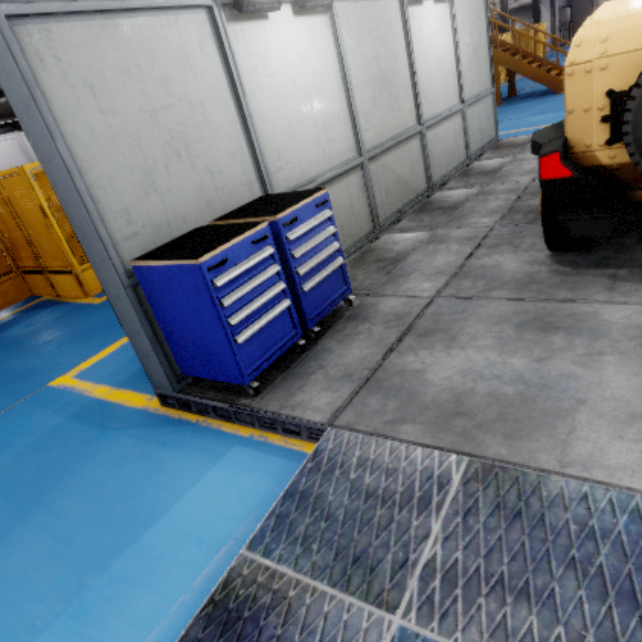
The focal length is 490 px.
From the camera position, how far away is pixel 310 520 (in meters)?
2.77

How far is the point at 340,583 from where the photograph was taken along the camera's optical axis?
2.39 meters

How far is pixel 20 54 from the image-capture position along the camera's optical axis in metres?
3.30

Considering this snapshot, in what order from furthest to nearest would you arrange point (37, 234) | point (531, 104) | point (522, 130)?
point (531, 104) → point (522, 130) → point (37, 234)

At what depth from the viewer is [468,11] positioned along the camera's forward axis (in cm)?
947

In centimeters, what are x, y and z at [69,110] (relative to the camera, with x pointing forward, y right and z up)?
(361, -178, 149)

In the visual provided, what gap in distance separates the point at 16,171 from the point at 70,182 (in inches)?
210

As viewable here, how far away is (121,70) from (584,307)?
4117 mm

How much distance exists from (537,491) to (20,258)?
988cm

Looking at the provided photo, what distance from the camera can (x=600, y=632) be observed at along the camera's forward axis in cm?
187

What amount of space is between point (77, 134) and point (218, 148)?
136cm

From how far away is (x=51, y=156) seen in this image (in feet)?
11.8

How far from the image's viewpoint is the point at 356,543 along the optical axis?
255 cm

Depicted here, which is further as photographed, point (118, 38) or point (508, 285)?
point (508, 285)

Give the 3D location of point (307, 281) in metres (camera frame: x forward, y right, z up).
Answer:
(4.46, -0.11, 0.35)

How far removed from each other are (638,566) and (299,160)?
4.93 m

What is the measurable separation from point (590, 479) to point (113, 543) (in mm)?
2932

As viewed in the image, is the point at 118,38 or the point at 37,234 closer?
the point at 118,38

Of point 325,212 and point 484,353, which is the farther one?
point 325,212

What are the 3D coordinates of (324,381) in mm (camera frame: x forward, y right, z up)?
(3918, 34, -499)

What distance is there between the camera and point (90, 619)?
2.73 m

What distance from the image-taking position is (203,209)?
461cm

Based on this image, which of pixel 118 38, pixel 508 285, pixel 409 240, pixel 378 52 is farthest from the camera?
pixel 378 52
